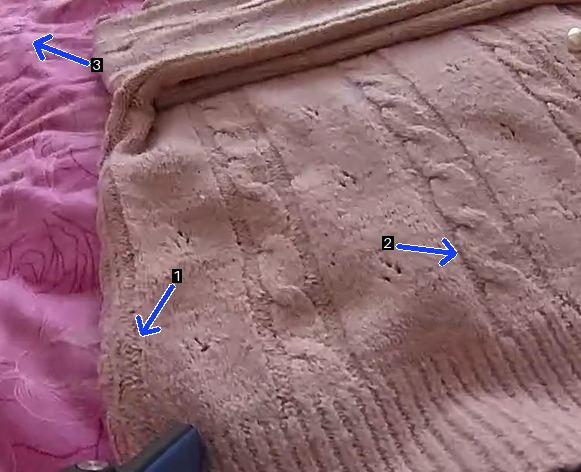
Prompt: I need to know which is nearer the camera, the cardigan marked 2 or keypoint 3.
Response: the cardigan marked 2

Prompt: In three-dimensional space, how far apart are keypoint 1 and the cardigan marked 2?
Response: 10.2 centimeters

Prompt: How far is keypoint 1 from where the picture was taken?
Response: 17.8 centimeters

